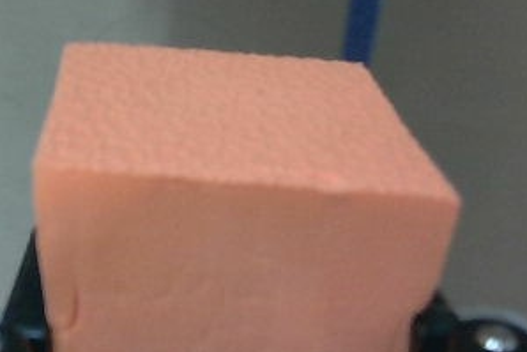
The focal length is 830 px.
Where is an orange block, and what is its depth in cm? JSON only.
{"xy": [248, 218], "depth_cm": 11.3}
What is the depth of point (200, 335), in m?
0.12
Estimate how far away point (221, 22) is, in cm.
27.3
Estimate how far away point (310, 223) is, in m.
0.11
